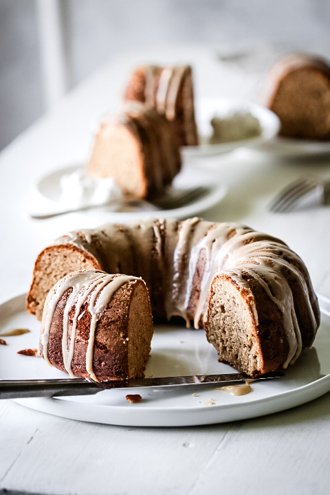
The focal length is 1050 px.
How much jaw opening does the cake slice near x=97, y=326 require in cm? Just the number.
7.6
Along whichever side is longest, how long is the round white plate near x=107, y=214 in cm? Just the number.
20.2
The bundt cake near x=202, y=284 and the round white plate near x=107, y=214: distance in cm? Just the number.
22.8
Whats the length of the fork near x=141, y=203
I need it in cm. Just the number.
18.6
Estimate the distance that separates the cake slice near x=97, y=326 and the fork near x=141, y=203. I need it in cm. Just the number.
37.9
Give me the longest visible dimension of the bundt cake near x=202, y=284. I need it in cm. Just the number.
21.3
